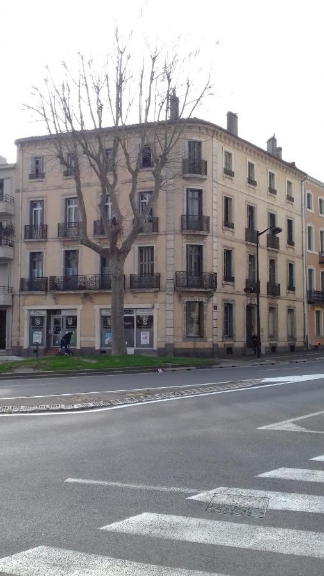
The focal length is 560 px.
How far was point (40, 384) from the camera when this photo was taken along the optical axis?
1706cm

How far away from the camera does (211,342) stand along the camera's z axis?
32.7 meters

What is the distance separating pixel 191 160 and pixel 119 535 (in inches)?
1213

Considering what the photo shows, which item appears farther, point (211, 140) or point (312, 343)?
point (312, 343)

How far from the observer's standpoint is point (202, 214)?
110ft

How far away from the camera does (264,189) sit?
1538 inches

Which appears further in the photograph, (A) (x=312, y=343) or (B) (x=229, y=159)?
(A) (x=312, y=343)

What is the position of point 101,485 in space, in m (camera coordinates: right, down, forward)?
(-0.63, 2.07, 5.81)

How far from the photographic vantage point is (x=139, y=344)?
107 feet

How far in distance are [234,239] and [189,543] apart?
3218cm

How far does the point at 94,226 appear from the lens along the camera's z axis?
34.3 meters

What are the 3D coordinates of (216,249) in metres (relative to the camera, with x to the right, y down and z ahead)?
(3.31, -2.34, 33.62)

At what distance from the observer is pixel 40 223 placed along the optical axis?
35625 millimetres

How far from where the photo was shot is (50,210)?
35219mm

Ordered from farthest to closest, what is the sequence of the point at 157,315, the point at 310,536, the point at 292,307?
the point at 292,307 → the point at 157,315 → the point at 310,536

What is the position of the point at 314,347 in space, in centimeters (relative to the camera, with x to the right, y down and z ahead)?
(1173, 457, 4288)

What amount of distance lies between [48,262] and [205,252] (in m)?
9.87

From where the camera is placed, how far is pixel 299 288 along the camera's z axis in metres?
42.7

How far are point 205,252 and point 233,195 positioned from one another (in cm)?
504

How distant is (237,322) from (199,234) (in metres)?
6.35

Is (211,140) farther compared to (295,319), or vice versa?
(295,319)

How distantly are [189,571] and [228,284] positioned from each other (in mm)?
31375

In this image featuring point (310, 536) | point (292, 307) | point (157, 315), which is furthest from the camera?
point (292, 307)
